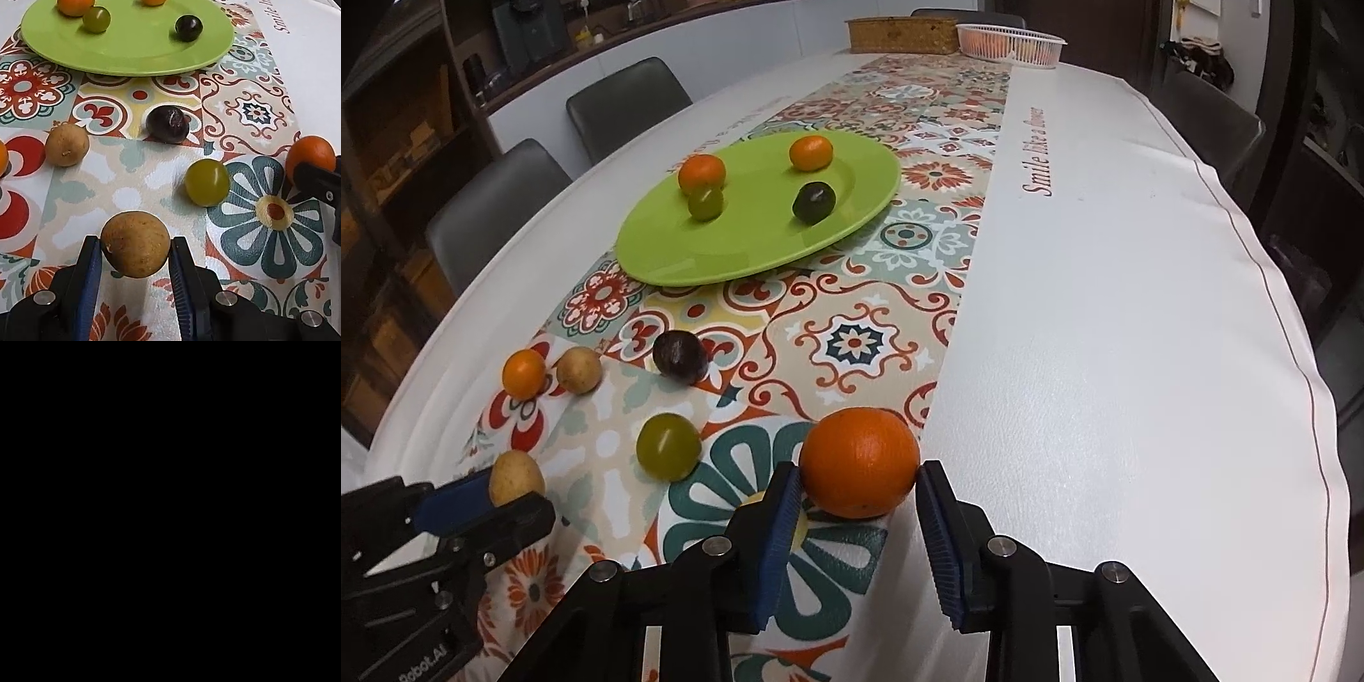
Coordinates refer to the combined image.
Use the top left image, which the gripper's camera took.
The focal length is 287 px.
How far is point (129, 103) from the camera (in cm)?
21.9
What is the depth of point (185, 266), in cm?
9.6
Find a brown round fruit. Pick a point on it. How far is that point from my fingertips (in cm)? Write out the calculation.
Where the fingertips would meet: at (134, 246), depth ≈ 13.1 cm
Brown round fruit: at (135, 243), depth ≈ 10.4 cm
Forward = object depth − fingertip depth = 10.4 − 13.1 = -2.7 cm
Right of the fingertips ≈ 0.1 cm
Down from the fingertips ≈ -0.8 cm
Distance = √(forward² + right² + down²) = √((-2.7)² + 0.1² + (-0.8)²) = 2.8 cm
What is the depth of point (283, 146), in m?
0.21
